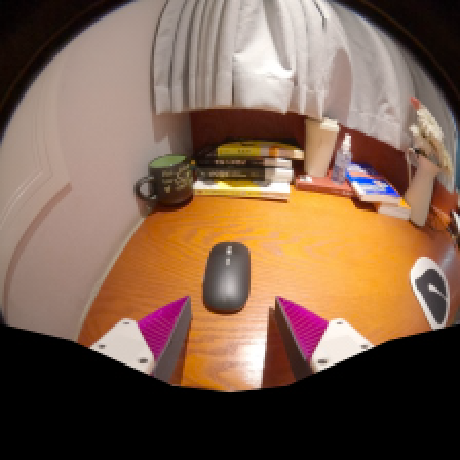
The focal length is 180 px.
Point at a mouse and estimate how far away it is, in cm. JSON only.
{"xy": [226, 276], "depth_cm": 21.1}
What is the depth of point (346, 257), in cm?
25.2
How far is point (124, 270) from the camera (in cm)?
25.1
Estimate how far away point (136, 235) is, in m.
0.314
